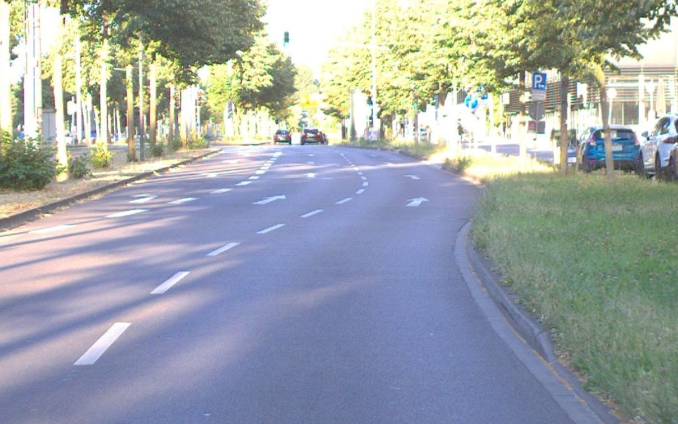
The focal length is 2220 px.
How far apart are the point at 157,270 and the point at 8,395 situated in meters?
10.7

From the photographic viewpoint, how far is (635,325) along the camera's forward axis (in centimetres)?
1472

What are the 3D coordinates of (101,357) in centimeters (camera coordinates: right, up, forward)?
(-158, -96, 1477)

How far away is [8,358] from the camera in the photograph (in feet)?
47.8

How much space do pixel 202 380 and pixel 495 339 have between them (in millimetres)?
3406

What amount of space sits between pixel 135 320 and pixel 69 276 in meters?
4.91

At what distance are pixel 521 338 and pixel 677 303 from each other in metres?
1.21

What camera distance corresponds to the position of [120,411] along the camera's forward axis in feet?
39.4

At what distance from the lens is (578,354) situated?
47.5ft

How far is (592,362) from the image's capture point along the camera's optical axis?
1407 cm

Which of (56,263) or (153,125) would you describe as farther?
(153,125)

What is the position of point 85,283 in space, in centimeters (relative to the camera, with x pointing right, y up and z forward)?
(-243, -67, 2127)

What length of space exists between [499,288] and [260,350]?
6.11 meters

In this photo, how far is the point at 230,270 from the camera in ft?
76.3

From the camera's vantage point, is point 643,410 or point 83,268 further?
point 83,268

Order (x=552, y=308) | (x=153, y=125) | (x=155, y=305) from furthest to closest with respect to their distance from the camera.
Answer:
(x=153, y=125), (x=155, y=305), (x=552, y=308)

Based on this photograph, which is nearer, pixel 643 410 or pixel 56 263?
pixel 643 410

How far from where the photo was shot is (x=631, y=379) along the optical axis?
41.2ft

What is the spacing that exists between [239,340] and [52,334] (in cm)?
142

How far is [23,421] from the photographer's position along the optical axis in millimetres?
11653

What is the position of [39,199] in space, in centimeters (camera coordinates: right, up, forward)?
(-507, 21, 3760)

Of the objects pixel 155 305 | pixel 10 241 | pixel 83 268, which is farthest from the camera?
pixel 10 241

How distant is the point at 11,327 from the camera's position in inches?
661
